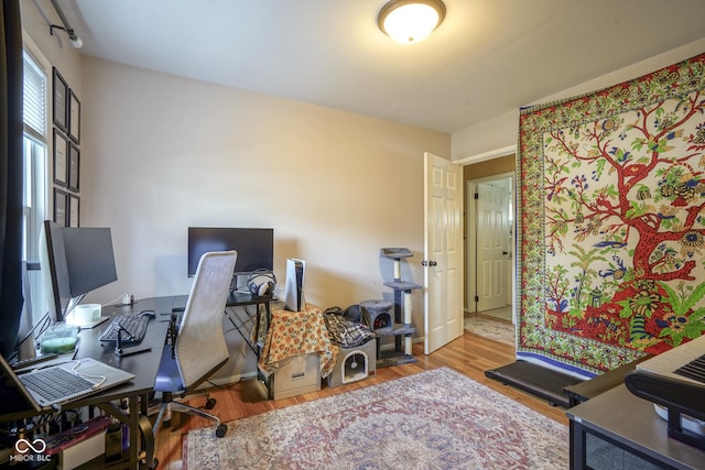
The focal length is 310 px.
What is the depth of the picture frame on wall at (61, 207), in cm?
185.4
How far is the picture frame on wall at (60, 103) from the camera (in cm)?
181.8
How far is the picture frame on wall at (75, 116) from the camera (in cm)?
205.3
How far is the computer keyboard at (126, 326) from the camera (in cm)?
154.0
